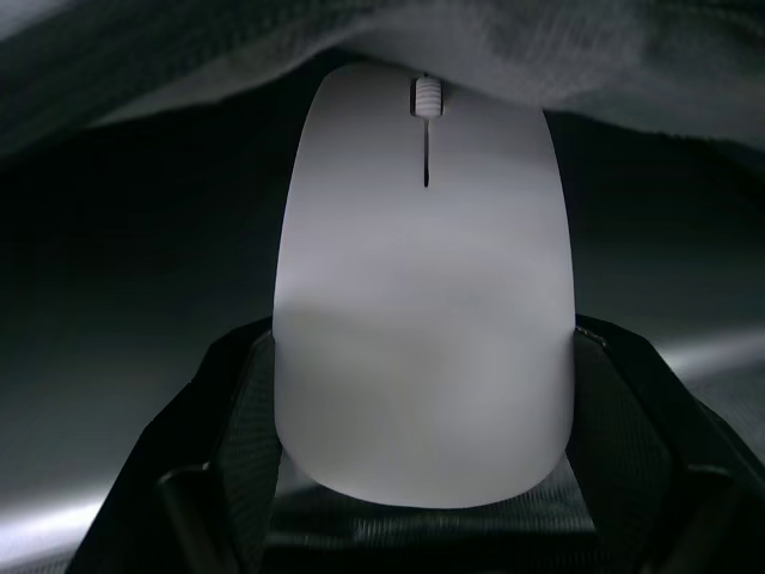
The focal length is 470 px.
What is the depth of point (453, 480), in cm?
7.9
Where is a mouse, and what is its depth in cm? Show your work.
Location: (423, 298)
Endpoints: (277, 284), (573, 289)
Size in the image = √((573 - 277)² + (289 - 284)²) = 296 px
True size ≈ 5.5 cm
Distance = focal length × true size / size in the image = 470 × 5.5 / 296 = 8.7 cm
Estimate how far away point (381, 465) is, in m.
0.080
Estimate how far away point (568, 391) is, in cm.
8.4
